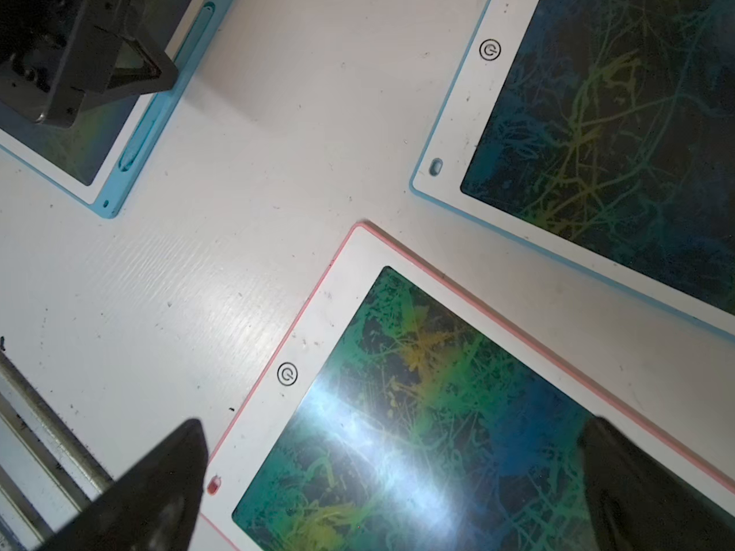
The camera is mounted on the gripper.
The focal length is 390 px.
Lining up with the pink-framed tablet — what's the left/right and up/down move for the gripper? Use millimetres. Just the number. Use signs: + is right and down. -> (+7, +115)
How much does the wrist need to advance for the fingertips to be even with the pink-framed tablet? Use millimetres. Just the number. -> 77
